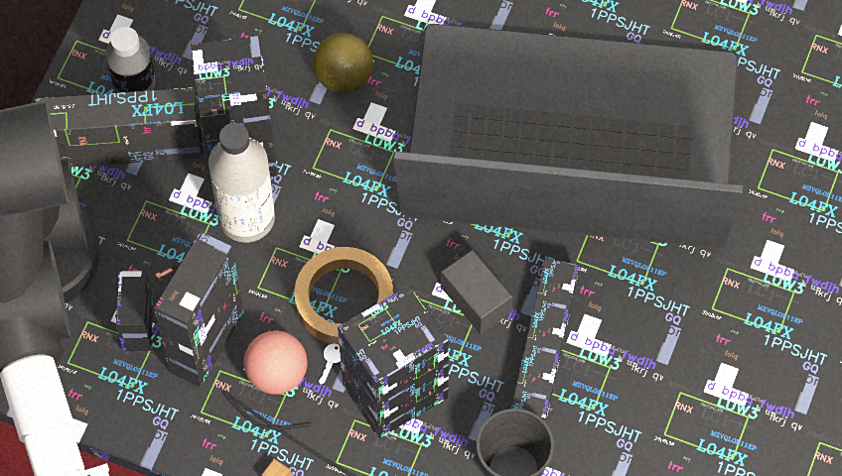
Tell me the width of the ball near x=343, y=62 in the real world. Report lengths in m.
Answer: Approx. 0.07 m
From the image, estimate how long the laptop really is. Report lengths in m.
Answer: Approx. 0.35 m
From where this photo was taken, how far away is the cup (m)?
Answer: Approx. 2.81 m
